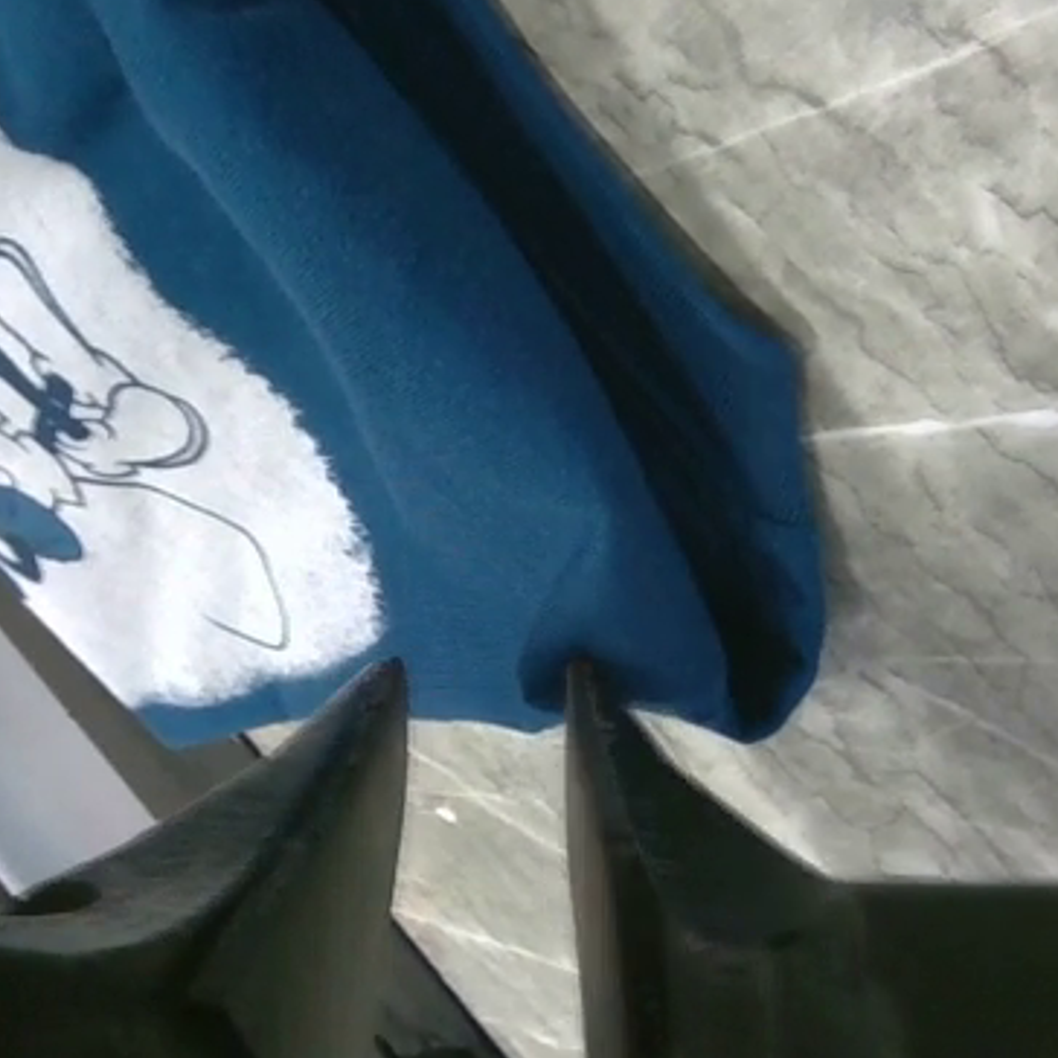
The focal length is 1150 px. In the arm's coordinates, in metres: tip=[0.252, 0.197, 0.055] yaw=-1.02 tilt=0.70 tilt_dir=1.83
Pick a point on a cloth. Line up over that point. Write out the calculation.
Cloth: at (146, 196)
Where the gripper would land: (555, 631)
Gap right in the image ≈ -0.075 m
Gap up in the image ≈ 0.045 m
Image right, in the arm's axes = (cos(yaw), sin(yaw)) = (cos(-1.02), sin(-1.02)) = (0.523, -0.852)
Image up, in the arm's axes = (-sin(yaw), cos(yaw)) = (0.852, 0.523)
Move = gap right × image right + gap up × image up = -0.075 × (0.523, -0.852) + 0.045 × (0.852, 0.523) = (-0.001, 0.087) m
New position = tip + move = (0.252, 0.197) + (-0.001, 0.087) = (0.251, 0.284) m
Distance to move = √((-0.001)² + 0.087²) = 0.087 m
Lined up before moving (within 0.02 m)? 0.087 ≥ 0.02, so no
